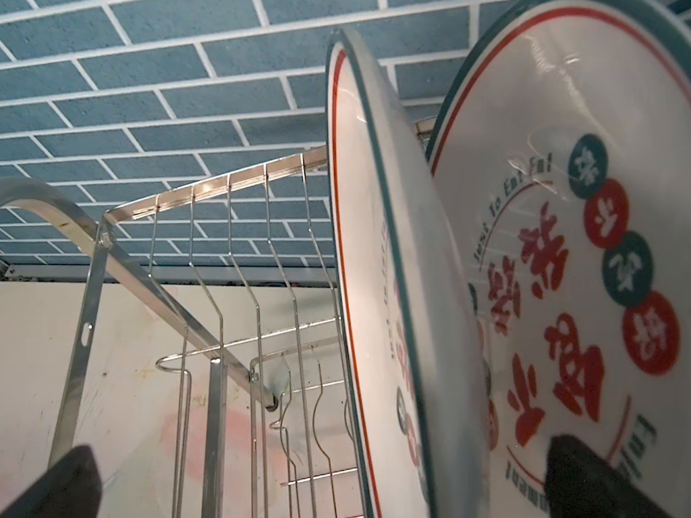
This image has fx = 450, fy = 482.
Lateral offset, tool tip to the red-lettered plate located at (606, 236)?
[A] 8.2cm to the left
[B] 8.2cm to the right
B
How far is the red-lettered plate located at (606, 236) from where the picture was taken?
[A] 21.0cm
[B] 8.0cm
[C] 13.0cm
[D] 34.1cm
C
